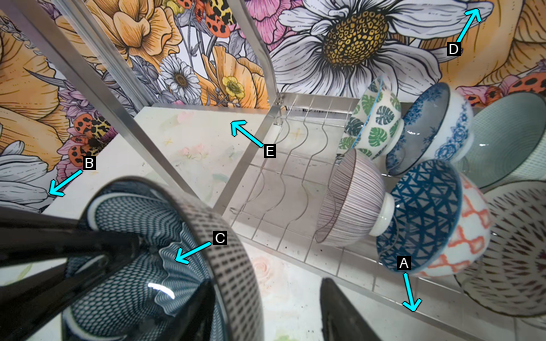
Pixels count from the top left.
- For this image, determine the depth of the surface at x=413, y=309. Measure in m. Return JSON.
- {"answer_m": 0.222}
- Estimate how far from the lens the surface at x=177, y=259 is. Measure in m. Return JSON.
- {"answer_m": 0.122}
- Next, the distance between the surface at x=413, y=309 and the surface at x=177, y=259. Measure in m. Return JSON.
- {"answer_m": 0.267}
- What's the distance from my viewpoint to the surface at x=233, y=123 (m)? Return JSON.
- {"answer_m": 0.482}
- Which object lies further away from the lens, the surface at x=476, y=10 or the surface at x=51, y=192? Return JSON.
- {"answer": "surface at x=51, y=192"}
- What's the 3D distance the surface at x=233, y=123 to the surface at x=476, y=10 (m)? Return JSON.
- {"answer_m": 0.440}
